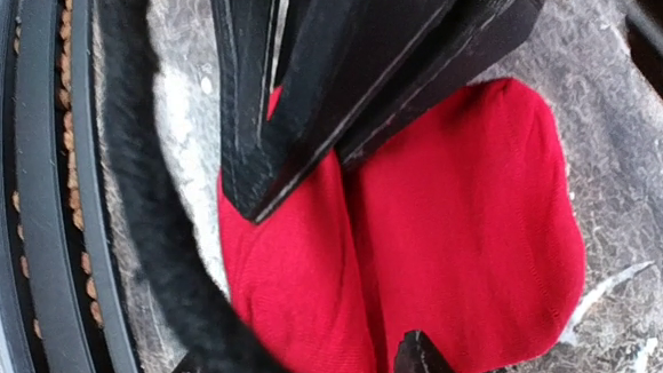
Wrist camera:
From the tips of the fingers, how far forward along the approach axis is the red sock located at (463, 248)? 1.2 inches.
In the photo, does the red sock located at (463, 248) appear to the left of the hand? No.
